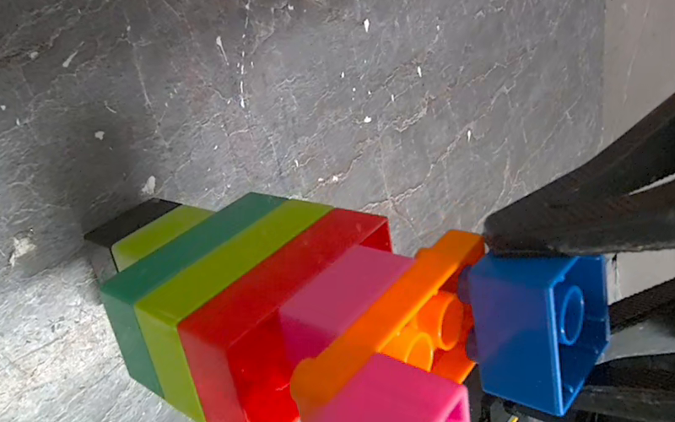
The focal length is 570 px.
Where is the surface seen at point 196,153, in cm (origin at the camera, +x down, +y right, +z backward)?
(-2.2, -5.9, -22.9)

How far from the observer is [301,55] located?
0.893 ft

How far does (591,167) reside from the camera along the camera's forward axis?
0.144 metres

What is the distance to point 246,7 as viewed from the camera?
0.243 m

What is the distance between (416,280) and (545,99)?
0.438 m

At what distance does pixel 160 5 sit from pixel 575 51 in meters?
0.466

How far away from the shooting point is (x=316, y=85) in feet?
0.925

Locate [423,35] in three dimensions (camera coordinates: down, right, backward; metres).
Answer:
(-0.100, 0.049, -0.353)

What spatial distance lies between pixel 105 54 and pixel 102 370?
10.8 cm

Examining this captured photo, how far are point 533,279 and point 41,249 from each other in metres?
0.153

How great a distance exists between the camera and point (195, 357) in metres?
0.126

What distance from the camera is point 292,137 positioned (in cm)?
27.2

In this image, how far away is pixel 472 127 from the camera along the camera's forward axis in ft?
1.364

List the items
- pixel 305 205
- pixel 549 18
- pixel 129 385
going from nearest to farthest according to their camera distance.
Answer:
pixel 305 205, pixel 129 385, pixel 549 18

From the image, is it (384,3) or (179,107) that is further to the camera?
(384,3)

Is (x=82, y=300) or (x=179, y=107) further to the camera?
(x=179, y=107)

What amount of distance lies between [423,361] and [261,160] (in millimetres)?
154

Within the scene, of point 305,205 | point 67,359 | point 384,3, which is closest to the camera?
point 305,205

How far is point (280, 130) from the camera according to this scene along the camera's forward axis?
0.265m

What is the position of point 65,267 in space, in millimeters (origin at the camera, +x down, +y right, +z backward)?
(18, -96, -190)

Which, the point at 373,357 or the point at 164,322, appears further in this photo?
the point at 164,322

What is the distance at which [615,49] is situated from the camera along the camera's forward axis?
0.697m

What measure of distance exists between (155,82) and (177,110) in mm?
14
